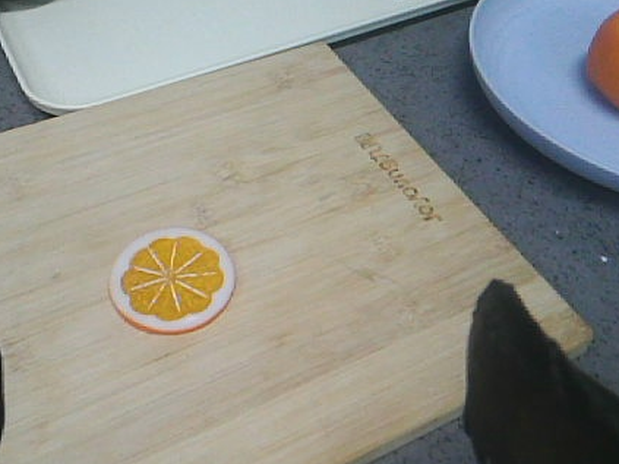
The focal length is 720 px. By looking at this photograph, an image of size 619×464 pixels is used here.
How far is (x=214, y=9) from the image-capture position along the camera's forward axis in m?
0.486

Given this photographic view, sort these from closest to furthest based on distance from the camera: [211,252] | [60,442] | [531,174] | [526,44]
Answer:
[60,442], [211,252], [531,174], [526,44]

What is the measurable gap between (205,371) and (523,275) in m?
0.153

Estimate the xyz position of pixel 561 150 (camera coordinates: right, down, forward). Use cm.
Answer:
(12.9, -4.3, 38.3)

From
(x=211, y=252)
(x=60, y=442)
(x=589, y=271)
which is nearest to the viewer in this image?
(x=60, y=442)

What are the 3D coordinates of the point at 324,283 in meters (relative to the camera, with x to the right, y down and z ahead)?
(0.007, 0.024, 0.335)

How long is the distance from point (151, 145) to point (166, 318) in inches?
4.43

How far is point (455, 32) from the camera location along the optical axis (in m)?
0.491

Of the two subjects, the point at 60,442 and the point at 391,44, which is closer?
the point at 60,442

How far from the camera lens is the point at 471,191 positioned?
0.396 metres

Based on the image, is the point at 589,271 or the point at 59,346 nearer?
the point at 59,346

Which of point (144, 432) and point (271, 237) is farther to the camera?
point (271, 237)

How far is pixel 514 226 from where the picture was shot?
1.252 ft

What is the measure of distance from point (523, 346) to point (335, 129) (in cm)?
31.3

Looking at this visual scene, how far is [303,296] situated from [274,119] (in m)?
0.120

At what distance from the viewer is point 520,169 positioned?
1.348ft

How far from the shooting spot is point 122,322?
1.023ft

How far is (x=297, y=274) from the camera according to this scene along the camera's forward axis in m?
0.337

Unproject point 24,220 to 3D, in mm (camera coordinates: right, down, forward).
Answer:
(-139, -6, 342)

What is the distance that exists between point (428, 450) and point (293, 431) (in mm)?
58

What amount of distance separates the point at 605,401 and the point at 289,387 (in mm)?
227

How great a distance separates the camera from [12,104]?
414mm

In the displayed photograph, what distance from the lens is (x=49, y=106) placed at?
0.397 meters
